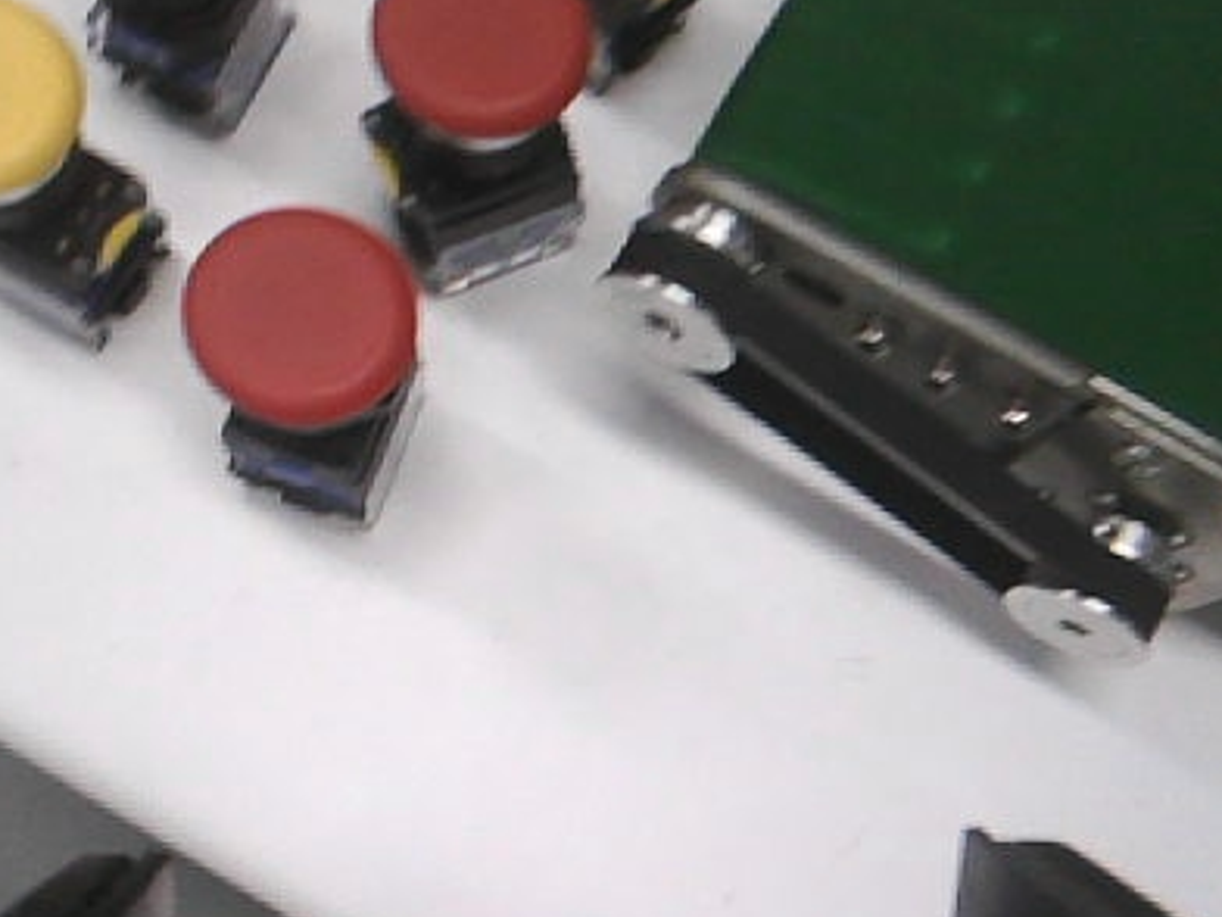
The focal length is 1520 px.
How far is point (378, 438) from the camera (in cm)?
28.6
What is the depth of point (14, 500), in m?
0.314
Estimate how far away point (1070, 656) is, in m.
0.324
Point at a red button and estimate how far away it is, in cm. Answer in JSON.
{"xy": [481, 23], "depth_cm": 26.2}
